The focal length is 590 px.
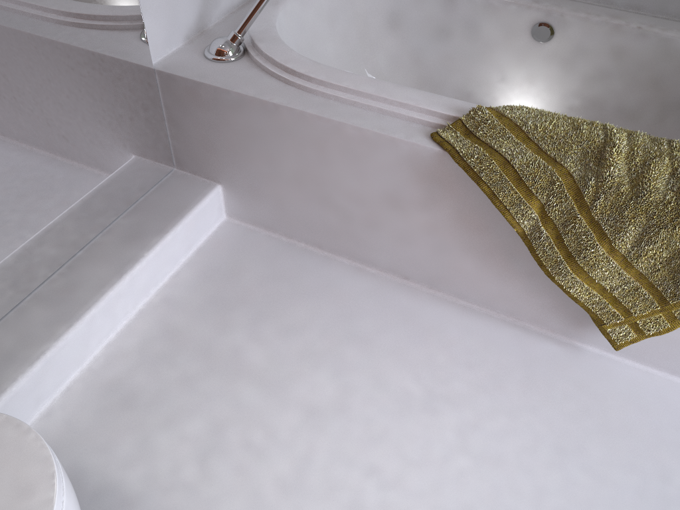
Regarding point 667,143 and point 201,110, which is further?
point 201,110

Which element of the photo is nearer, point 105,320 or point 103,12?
point 103,12

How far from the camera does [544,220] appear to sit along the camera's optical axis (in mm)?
1276

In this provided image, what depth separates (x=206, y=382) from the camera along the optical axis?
4.59ft

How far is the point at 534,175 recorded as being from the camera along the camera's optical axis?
1.24 meters

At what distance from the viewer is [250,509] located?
1193 mm

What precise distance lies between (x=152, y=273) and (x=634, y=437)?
1240 millimetres

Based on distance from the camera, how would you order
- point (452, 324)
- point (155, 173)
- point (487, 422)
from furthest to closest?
point (155, 173) → point (452, 324) → point (487, 422)

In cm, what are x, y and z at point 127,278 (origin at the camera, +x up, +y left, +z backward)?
(-6, 53, -147)

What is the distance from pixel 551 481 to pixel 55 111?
1.34 m

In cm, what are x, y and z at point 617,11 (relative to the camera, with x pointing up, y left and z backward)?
(75, -86, -182)

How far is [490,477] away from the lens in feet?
4.12

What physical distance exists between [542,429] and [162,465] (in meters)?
0.84

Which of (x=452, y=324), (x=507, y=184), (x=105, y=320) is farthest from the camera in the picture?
(x=452, y=324)

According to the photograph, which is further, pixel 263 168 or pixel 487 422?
pixel 263 168

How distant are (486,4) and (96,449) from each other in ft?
5.62

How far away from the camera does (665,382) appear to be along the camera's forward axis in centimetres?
144

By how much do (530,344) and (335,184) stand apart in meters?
0.65

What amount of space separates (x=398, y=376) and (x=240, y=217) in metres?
0.71

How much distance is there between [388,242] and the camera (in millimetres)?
1583

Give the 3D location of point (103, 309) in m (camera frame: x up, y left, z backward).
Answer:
(-0.13, 0.57, -1.42)

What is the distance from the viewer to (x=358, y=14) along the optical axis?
2030 millimetres

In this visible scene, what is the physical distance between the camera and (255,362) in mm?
1445
